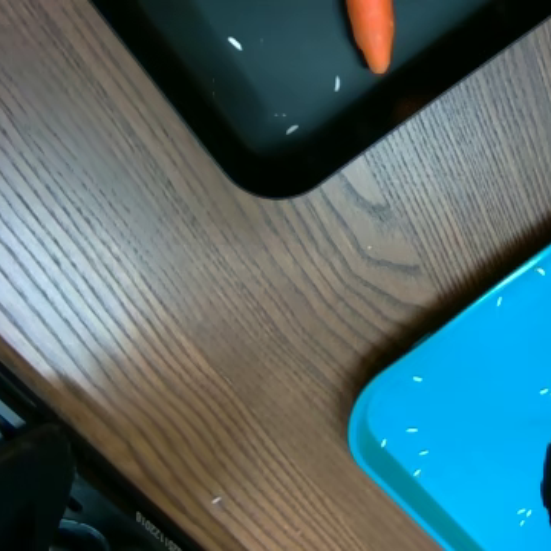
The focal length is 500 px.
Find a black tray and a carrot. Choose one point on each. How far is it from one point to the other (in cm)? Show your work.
Black tray: pixel (244, 92), depth ≈ 20.9 cm
Carrot: pixel (374, 37), depth ≈ 19.4 cm
Offset in the image plane ≈ 5.5 cm
Depth offset = 20.9 - 19.4 = 1.5 cm
Straight-line distance = √(offset in the image plane² + depth offset²) = √(5.5² + 1.5²) = 5.7 cm
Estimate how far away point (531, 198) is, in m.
0.251
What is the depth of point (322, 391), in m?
0.281
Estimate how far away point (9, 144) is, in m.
0.208
